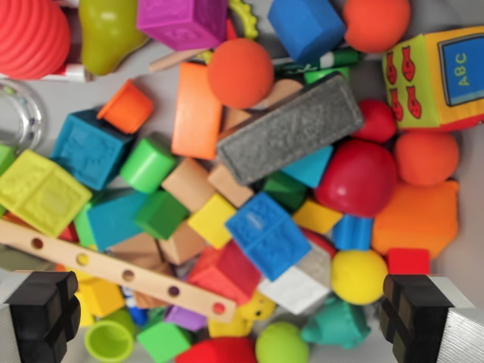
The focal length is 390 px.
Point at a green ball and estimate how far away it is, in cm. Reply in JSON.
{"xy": [281, 343], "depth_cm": 43.1}
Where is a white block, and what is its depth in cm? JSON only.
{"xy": [295, 287], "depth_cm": 39.6}
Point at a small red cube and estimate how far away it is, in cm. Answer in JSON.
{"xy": [408, 261], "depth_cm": 41.6}
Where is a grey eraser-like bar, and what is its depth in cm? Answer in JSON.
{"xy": [292, 128], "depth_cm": 33.7}
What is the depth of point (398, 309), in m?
0.105
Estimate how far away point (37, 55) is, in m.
0.322
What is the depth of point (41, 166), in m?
0.349
